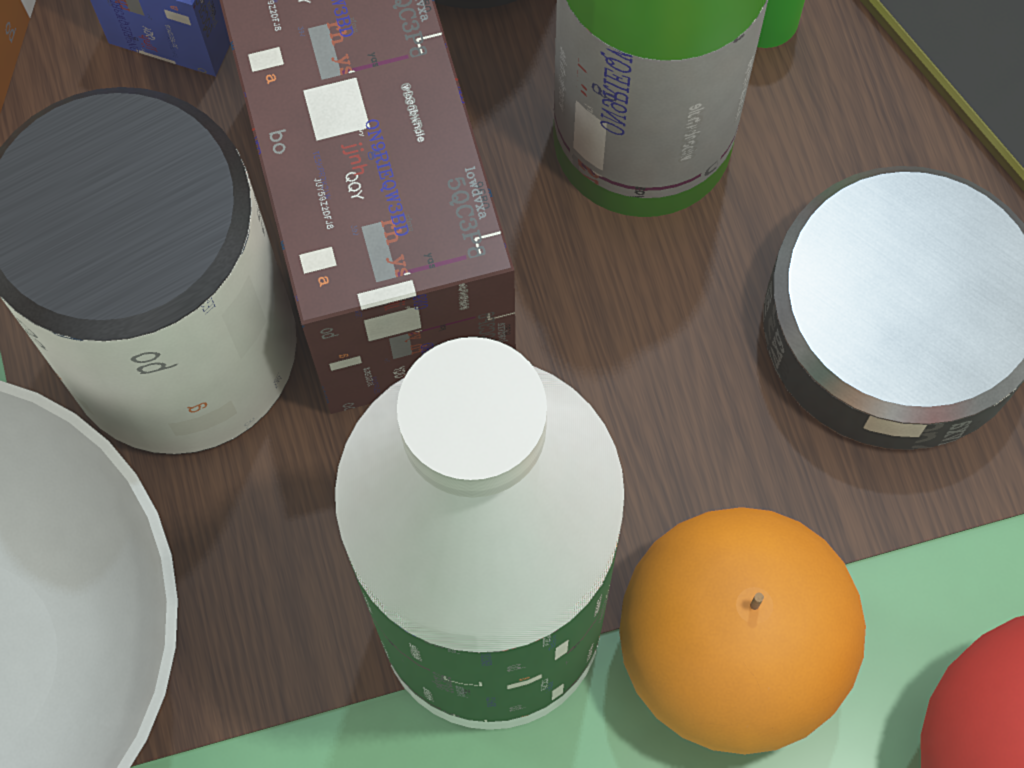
Question: How distant is the bottle seen at (x=483, y=531) from the box seen at (x=372, y=185)? Tell me briefly.
Answer: My estimate is 16.0 cm.

Question: What's the z-distance of the bottle seen at (x=483, y=531) from the camera? Tell me briefly.
Answer: Approximately 38.8 cm.

Question: depth of the box seen at (x=372, y=185)
Tell me briefly.
Answer: Looks like 51.7 cm.

Question: Estimate the distance from the camera to the can seen at (x=144, y=268). Tell me briefly.
Answer: The camera is 47.8 cm from the can seen at (x=144, y=268).

Question: i need the depth for the point at (x=626, y=26)
Tell me briefly.
Answer: I'd say 49.1 cm.

Question: Looking at this photo, what's the depth of the point at (x=737, y=654)? Tell me briefly.
Answer: It's roughly 49.1 cm from the lens.

Question: Depth estimate for the point at (x=231, y=528), please. Tell me briefly.
Answer: It's about 56.8 cm away.

Question: Distance from the can seen at (x=144, y=268) to the point at (x=900, y=251)? Tell me briefly.
Answer: I'd say 23.0 cm.

